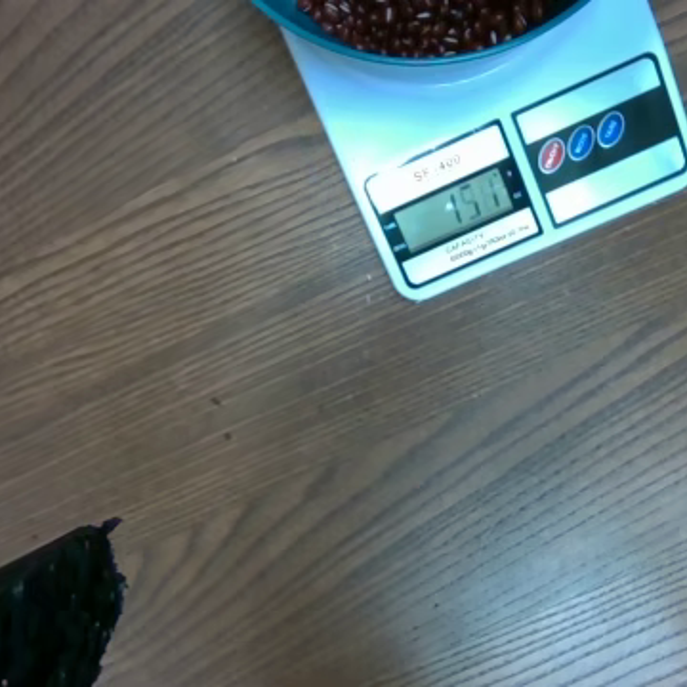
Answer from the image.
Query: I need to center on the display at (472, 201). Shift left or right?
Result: right
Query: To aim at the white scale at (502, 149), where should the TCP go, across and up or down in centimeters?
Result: right: 3.7 centimeters; up: 2.8 centimeters
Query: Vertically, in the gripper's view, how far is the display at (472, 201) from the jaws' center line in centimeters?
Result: up: 0.5 centimeters
